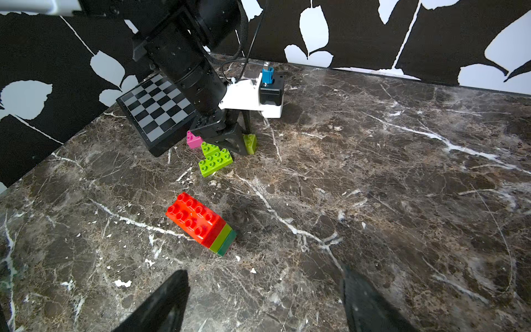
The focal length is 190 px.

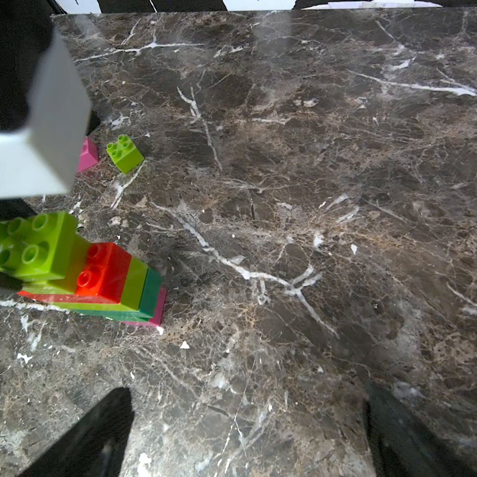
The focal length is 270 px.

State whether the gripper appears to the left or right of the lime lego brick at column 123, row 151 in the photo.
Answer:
right
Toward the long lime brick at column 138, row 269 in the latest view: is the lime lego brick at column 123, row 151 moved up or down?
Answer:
down
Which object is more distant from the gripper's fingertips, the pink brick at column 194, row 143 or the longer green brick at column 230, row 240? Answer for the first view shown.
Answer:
the pink brick
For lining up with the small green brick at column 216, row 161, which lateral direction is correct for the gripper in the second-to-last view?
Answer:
left
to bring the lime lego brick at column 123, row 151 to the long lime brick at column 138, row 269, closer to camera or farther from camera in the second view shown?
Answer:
closer
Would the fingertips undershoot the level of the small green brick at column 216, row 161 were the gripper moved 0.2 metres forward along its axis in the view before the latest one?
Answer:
yes
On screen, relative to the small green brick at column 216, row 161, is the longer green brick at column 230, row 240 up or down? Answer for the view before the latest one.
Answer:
down
